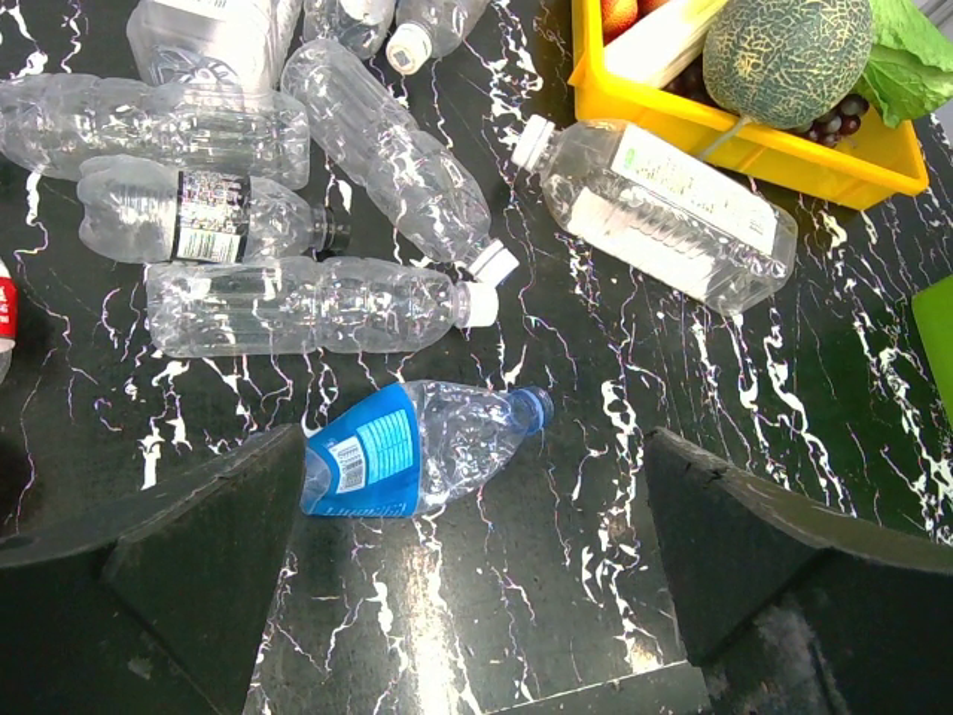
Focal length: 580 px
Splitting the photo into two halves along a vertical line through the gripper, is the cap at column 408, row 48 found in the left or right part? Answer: Left.
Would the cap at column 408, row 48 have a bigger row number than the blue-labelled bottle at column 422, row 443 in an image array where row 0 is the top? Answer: No.
